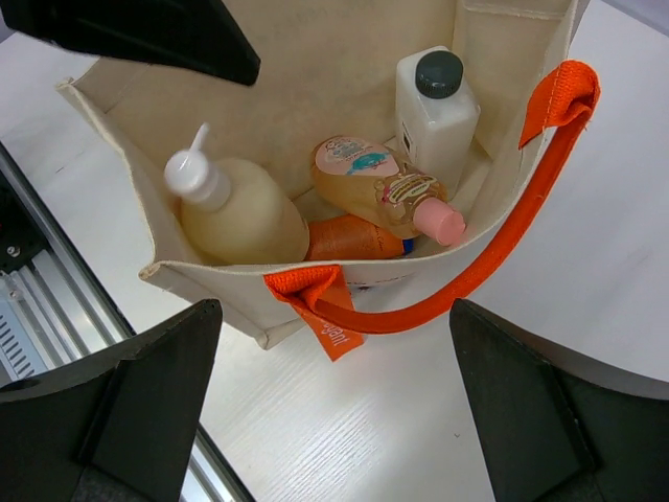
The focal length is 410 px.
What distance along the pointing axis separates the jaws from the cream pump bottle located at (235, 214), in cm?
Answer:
About 12.2 cm.
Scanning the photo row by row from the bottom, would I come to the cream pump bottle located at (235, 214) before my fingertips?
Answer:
No.
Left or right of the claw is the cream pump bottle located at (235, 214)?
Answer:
Left.
